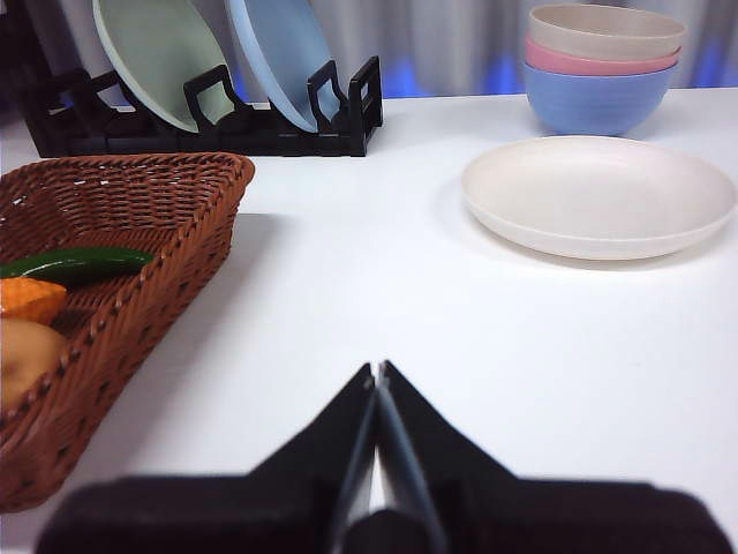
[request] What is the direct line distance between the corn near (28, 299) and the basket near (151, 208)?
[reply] 5.9 inches
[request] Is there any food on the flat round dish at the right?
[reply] No, the dish at the right is empty.
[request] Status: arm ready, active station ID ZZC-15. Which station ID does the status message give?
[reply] ZZC-15
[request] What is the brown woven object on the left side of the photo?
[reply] It is a wicker-style basket.
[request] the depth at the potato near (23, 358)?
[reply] 9.2 inches
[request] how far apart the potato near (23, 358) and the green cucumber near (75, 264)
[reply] 4.8 inches
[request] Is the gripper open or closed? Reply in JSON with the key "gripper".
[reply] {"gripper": "closed"}
